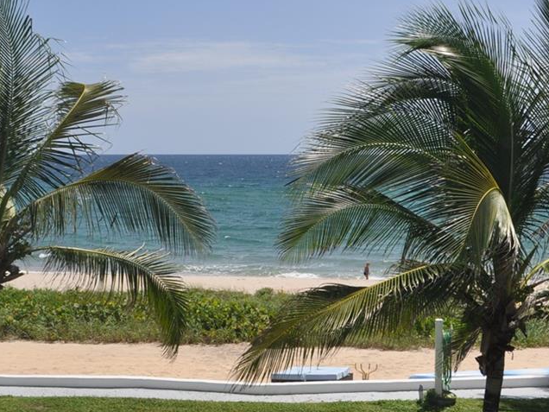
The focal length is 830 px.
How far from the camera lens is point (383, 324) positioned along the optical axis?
6.16 meters

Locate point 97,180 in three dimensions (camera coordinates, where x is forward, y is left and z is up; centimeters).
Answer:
(756, 160, 23)

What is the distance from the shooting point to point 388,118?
21.1ft

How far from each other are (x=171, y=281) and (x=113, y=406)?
3877 mm

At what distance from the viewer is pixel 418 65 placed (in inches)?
258

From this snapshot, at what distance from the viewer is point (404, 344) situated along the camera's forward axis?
17135mm

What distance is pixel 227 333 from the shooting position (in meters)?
17.0

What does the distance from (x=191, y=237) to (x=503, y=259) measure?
2895 mm

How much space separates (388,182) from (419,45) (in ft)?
3.62

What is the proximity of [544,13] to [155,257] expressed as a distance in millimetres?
4066

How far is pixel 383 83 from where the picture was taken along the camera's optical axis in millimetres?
6615

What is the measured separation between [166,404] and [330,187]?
5638 mm

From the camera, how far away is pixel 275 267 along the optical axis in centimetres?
2907

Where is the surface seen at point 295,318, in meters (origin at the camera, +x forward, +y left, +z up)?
(5.82, -0.15, -0.79)

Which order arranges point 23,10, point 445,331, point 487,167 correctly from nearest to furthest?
1. point 487,167
2. point 23,10
3. point 445,331

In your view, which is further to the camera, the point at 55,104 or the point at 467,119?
the point at 55,104

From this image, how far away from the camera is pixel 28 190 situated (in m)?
7.63

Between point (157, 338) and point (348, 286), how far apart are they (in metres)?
11.8

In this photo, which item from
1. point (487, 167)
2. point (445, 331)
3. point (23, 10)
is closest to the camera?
point (487, 167)

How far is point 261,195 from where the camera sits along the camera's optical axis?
4493 centimetres

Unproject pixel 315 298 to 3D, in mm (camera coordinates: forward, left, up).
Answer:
(6030, -304, -676)

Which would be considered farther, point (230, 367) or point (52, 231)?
point (230, 367)
